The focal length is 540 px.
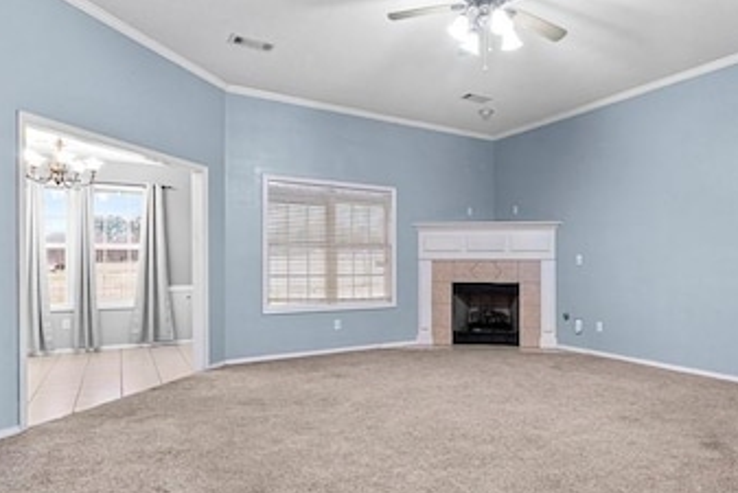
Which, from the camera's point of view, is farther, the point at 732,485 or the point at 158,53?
the point at 158,53

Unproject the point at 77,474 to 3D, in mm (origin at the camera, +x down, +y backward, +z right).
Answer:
(1154, -3071, -1409)

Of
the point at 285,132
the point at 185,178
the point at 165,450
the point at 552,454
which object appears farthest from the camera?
the point at 185,178

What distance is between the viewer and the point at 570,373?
16.1 feet

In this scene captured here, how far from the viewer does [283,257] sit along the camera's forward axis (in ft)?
21.2

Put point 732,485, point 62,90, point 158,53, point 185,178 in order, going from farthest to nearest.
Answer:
point 185,178 > point 158,53 > point 62,90 > point 732,485

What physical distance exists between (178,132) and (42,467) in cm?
303

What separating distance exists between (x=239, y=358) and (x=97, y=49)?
3.15m

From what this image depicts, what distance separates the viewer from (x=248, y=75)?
5.73m

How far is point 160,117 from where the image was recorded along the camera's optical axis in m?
5.09

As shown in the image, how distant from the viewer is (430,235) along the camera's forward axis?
704 centimetres

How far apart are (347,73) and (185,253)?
388cm

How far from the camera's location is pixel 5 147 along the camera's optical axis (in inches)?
149

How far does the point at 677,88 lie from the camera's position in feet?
16.0

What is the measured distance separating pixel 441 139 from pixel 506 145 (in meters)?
0.94

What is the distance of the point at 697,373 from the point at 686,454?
2313mm

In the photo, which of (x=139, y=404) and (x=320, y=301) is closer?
(x=139, y=404)

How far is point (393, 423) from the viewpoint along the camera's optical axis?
3.62 meters

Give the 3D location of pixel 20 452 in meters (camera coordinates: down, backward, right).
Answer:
(1.16, -3.47, -1.88)

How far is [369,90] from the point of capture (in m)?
5.94

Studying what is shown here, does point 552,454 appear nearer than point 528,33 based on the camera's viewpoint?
Yes

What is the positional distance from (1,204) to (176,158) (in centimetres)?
168

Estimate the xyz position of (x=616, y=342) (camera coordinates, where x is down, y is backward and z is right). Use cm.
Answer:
(106, -555, 274)
